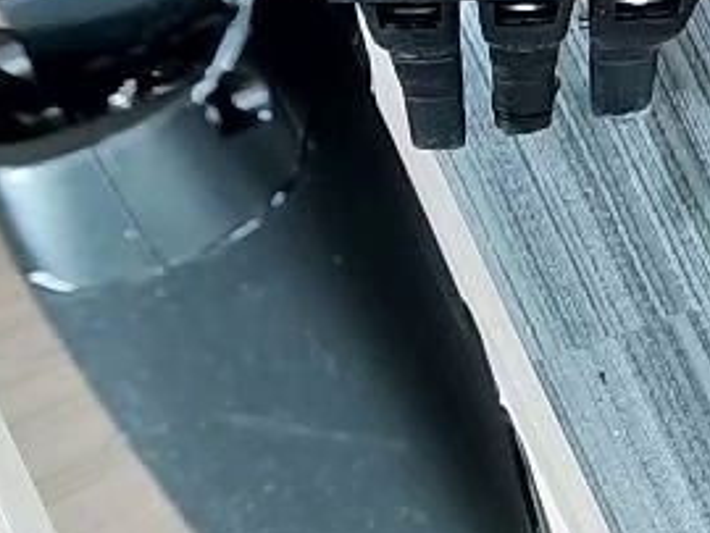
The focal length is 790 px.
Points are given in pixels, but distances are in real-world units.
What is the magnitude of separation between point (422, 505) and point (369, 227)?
29 millimetres

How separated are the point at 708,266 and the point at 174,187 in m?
0.638

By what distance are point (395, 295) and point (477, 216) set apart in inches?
25.43

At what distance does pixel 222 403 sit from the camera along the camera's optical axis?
0.071 meters

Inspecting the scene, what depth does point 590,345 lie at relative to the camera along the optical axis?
0.685m

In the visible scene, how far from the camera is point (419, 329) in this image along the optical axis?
0.252 feet

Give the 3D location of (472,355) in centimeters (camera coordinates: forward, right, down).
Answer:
(8.6, 1.3, 1.0)

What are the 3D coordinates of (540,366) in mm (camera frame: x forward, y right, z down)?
(712, 168, 90)

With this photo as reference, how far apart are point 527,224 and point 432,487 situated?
62.8 cm

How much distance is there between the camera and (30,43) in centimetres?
6.6

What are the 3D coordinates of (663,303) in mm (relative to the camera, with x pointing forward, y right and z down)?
(647, 258, 31)

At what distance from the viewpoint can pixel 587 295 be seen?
0.677 meters

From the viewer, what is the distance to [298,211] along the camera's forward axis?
0.213 feet

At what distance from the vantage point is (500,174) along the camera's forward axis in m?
0.691

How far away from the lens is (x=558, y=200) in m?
0.670

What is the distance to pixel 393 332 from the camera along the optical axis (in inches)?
2.92
